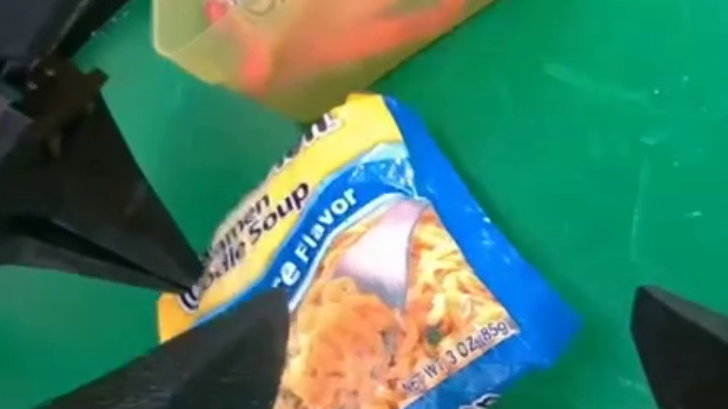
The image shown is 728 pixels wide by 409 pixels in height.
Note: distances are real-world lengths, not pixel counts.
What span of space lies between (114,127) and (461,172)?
12.4 centimetres

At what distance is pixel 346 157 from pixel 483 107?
0.190 ft

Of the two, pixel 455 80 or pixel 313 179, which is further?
pixel 455 80

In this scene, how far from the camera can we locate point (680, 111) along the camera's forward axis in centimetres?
15.4

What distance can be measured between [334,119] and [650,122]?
101mm

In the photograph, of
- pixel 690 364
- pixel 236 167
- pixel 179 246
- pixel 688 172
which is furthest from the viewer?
pixel 236 167

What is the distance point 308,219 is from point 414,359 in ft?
0.20

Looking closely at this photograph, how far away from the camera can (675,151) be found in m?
0.15

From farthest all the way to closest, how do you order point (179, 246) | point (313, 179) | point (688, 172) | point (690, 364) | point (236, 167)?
point (236, 167) → point (179, 246) → point (313, 179) → point (688, 172) → point (690, 364)

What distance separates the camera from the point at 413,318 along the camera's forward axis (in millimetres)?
141

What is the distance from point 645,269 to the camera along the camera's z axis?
143 millimetres

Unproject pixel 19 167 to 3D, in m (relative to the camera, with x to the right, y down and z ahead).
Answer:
(-0.099, -0.010, 0.168)

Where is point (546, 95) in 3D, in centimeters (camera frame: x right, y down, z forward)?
(6.3, -3.8, 18.3)

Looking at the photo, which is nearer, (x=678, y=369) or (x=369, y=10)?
(x=678, y=369)

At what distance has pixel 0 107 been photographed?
0.16 meters

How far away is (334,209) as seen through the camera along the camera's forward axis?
169 mm

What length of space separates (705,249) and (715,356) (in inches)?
2.88

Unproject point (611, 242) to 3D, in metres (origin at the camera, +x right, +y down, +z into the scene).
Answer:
(0.072, 0.011, 0.151)

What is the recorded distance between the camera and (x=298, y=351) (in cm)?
15.8

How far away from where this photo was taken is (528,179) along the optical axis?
175mm

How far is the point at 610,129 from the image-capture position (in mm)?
165

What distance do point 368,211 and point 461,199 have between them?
0.03 m

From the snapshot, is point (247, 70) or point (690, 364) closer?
point (690, 364)
